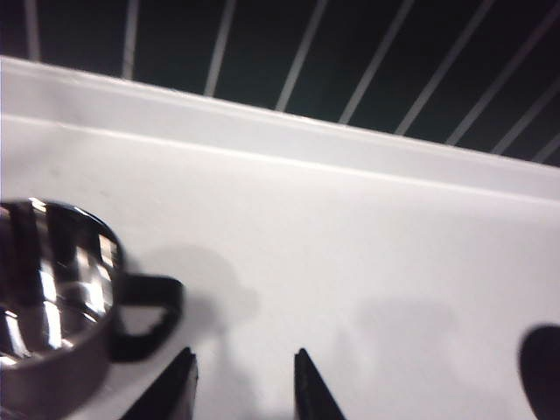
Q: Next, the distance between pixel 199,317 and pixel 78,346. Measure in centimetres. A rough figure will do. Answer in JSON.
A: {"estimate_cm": 14}
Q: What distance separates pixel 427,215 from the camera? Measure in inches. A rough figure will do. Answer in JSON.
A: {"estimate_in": 19}
